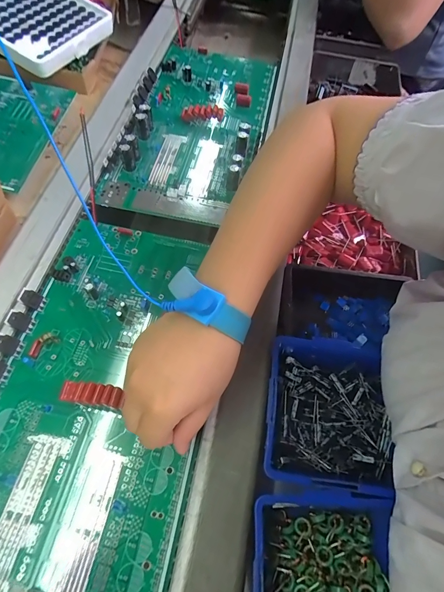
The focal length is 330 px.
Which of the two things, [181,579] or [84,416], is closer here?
[181,579]

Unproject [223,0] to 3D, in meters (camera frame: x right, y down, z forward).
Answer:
(0.003, -0.636, 0.713)

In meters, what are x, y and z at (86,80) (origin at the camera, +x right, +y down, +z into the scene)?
(-0.198, -0.315, 0.484)

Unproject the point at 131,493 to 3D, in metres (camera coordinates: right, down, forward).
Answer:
(-0.071, 0.154, 0.257)

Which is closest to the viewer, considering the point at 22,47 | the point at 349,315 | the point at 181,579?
the point at 181,579

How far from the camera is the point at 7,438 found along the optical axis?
10.61 inches

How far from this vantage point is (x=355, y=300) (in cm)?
38.7

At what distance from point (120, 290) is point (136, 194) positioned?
0.436 ft

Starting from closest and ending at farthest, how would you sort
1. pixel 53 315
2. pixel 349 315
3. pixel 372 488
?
pixel 372 488
pixel 53 315
pixel 349 315

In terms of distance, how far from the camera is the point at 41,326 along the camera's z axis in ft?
1.031

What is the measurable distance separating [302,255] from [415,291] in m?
0.152

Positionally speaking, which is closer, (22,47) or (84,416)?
(84,416)

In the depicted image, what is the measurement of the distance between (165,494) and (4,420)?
0.484ft

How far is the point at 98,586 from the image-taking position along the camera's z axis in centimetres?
23.0

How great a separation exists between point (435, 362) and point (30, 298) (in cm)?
34.1

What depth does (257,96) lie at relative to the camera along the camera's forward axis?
50.6 cm

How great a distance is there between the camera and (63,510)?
24.9cm

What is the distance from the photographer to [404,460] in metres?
0.239

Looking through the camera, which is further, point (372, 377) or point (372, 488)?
point (372, 377)

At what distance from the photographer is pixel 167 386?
0.208 meters

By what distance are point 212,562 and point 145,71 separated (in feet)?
1.889

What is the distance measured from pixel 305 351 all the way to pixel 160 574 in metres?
0.208

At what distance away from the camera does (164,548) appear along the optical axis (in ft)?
0.797
